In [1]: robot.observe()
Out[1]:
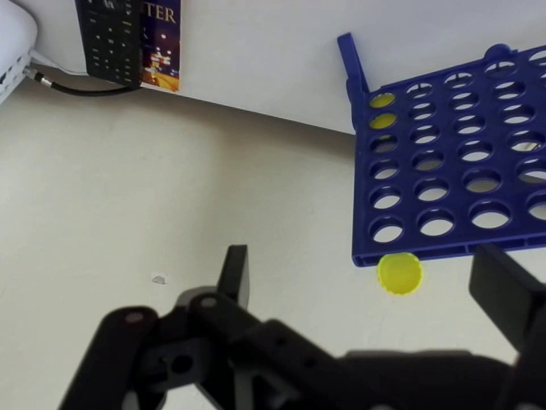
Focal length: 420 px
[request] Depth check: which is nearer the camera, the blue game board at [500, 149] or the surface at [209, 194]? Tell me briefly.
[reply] That would be the blue game board at [500, 149].
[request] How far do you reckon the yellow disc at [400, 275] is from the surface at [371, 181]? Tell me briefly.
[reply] Looks like 3.3 inches.
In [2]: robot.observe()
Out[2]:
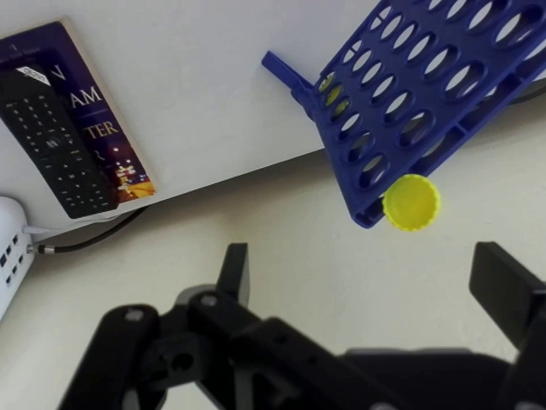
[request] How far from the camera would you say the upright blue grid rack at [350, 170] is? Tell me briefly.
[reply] Roughly 10.6 inches from the viewpoint.
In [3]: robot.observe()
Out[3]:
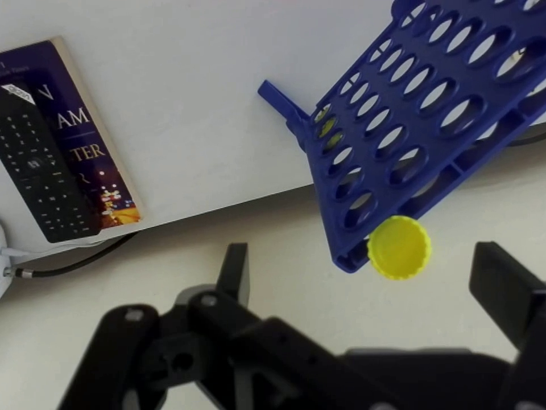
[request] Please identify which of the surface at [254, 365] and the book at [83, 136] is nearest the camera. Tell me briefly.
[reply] The surface at [254, 365] is closer to the camera.
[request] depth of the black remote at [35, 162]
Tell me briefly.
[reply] Approximately 15.2 inches.
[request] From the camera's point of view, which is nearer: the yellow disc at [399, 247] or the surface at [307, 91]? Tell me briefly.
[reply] The yellow disc at [399, 247], by the look of it.
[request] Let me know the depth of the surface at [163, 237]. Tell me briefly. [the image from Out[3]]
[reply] About 22.0 inches.
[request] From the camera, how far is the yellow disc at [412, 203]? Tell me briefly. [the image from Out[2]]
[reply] 9.0 inches from the camera.
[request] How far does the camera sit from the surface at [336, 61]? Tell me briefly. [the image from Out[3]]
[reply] It's about 15.9 inches away.
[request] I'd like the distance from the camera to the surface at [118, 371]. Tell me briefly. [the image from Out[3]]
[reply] 3.5 inches or so.
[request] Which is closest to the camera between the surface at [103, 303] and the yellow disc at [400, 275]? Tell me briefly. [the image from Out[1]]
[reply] Looks like the yellow disc at [400, 275].
